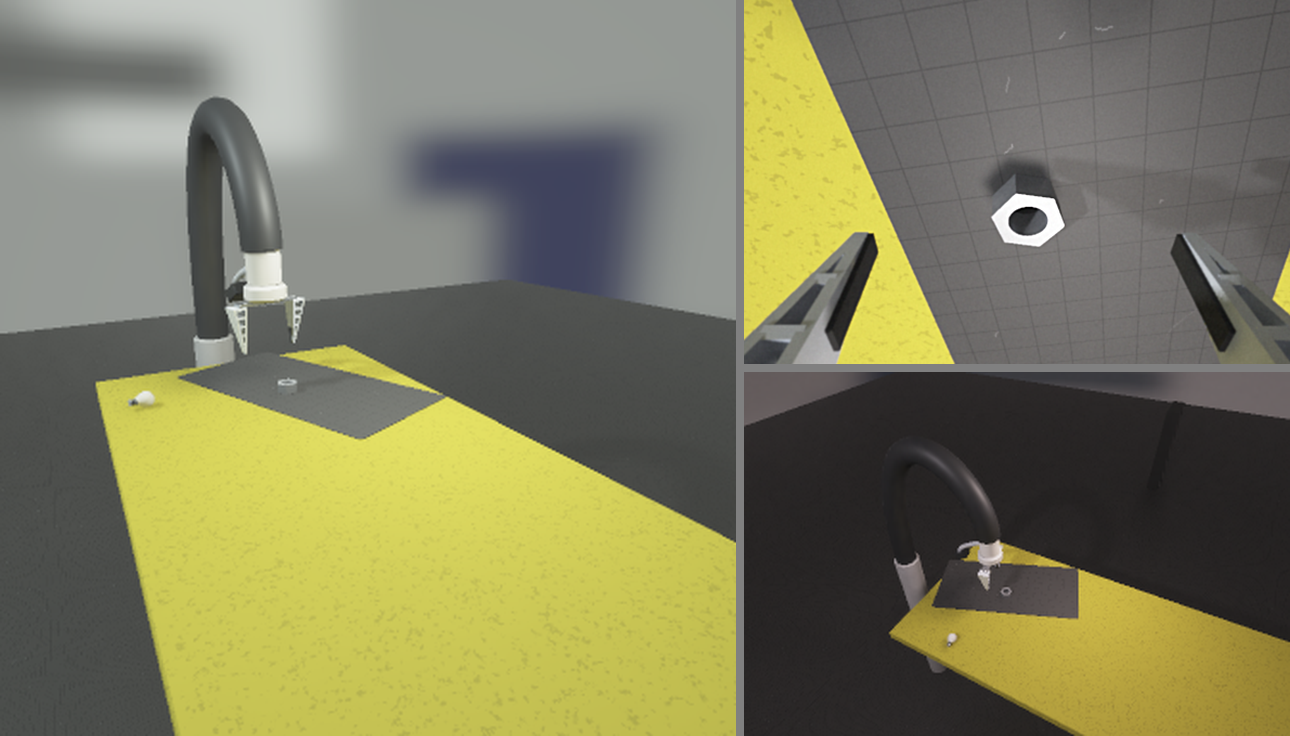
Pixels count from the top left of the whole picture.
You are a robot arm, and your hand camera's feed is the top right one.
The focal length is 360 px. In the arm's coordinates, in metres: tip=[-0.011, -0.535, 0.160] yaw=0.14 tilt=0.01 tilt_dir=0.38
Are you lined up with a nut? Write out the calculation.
Nut: at (1029, 222)
Spot straight below the gripper: (1017, 128)
Gap right in the image ~ 0.006 m
Gap up in the image ~ -0.054 m
Image right, in the arm's axes = (cos(yaw), sin(yaw)) = (cos(0.14), sin(0.14)) = (0.990, 0.140)
Image up, in the arm's axes = (-sin(yaw), cos(yaw)) = (-0.140, 0.990)
Move = gap right * image right + gap up * image up = 0.006 * (0.990, 0.140) + (-0.054) * (-0.140, 0.990) = (0.014, -0.053) m
Goal = tip + move = (-0.011, -0.535) + (0.014, -0.053) = (0.003, -0.588) m
Length of the move = sqrt(0.014**2 + (-0.053)**2) = 0.055 m
Lined up (within 0.02 m)? 0.055 >= 0.02, so no
